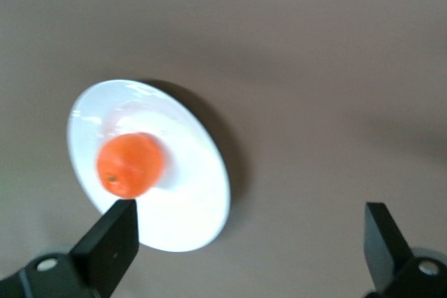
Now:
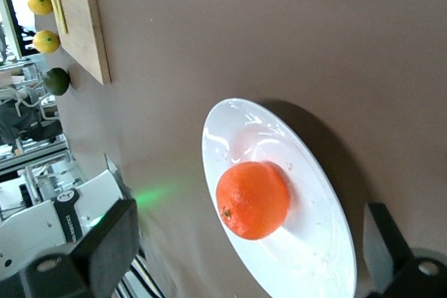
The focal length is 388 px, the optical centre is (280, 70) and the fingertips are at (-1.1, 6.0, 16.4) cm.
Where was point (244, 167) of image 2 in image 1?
[124, 138]
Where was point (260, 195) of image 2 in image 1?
[141, 159]
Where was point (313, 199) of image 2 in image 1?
[189, 157]
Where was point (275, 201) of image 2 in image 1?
[153, 163]
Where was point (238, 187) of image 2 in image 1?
[121, 155]
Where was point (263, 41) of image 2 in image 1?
[140, 31]
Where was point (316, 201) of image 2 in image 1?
[190, 157]
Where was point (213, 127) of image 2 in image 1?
[86, 108]
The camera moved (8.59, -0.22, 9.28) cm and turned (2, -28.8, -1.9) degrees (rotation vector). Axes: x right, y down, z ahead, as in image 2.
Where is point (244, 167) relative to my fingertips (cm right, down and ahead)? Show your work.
Same point in image 1: (124, 138)
Lens distortion: small
Corrected for the turn = (124, 138) rotated by (-2, 28.8, 1.9) degrees = (324, 146)
Shift in x = 324 - 244 = 80 px
Pixels from centre = 324 - 280 = 44 px
Depth = (focal length · move right - pixels from centre · move ahead) / shift = (388 · 8.59 - 44 · 9.28) / 80 = (3332.92 - 408.32) / 80 = 2924.6 / 80 = 36.6 cm
Right of the camera = (x - centre x) · depth / focal length = (244 - 280) · 36.6 / 388 = -3.4 cm
Down from the camera = (y - centre y) · depth / focal length = (167 - 70) · 36.6 / 388 = 9.2 cm
Offset = (right, down, depth) - fingertips = (-3.4, 9.2, 36.6) - (-1.1, 6.0, 16.4) = (-2.3, 3.2, 20.2) cm
Is that point where the fingertips would close? no
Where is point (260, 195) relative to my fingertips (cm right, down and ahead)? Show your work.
Same point in image 1: (141, 159)
Lens distortion: small
Corrected for the turn = (141, 159) rotated by (-2, 28.8, 1.9) degrees = (339, 168)
Shift in x = 339 - 260 = 79 px
Pixels from centre = 339 - 280 = 59 px
Depth = (focal length · move right - pixels from centre · move ahead) / shift = (388 · 8.59 - 59 · 9.28) / 79 = (3332.92 - 547.52) / 79 = 2785.4 / 79 = 35.3 cm
Right of the camera ≈ -1.7 cm
Down from the camera ≈ 11.5 cm
Offset = (right, down, depth) - fingertips = (-1.7, 11.5, 35.3) - (-1.1, 6.0, 16.4) = (-0.6, 5.5, 18.9) cm
Is that point where the fingertips would close? no
